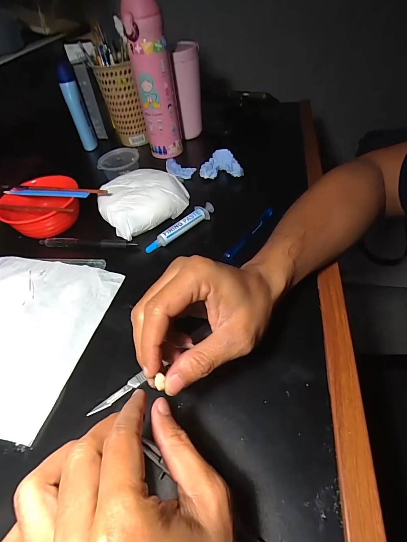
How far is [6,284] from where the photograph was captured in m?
0.352

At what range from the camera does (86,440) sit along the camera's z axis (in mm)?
161

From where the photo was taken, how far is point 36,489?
0.482 feet

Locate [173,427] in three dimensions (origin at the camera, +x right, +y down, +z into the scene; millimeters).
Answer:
(-18, 97, 182)

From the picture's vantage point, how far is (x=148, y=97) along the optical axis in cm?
48.2

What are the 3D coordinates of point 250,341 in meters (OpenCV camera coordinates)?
(0.034, 0.051, 0.214)

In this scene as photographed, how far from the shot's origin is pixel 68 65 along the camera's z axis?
21.01 inches

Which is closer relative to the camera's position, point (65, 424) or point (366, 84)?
point (65, 424)

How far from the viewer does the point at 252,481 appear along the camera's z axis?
21.2 centimetres

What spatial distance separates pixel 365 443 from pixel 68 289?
32.0 centimetres

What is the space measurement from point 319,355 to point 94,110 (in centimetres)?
62.3

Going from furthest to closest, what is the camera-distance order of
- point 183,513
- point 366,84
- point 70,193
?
point 366,84 → point 70,193 → point 183,513

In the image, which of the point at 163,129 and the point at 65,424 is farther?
the point at 163,129

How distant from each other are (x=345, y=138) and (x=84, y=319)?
963 mm

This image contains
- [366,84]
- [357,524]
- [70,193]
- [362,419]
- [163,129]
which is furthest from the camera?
[366,84]

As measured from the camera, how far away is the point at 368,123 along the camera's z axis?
89.5 centimetres

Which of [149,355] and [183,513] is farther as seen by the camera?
[149,355]

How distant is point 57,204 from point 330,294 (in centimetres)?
39.4

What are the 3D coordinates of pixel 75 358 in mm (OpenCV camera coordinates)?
(-126, 86, 290)

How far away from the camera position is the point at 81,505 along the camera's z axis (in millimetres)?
135

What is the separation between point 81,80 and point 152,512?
0.674m

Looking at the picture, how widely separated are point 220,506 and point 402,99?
43.20 inches

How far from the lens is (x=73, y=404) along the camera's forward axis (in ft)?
0.857
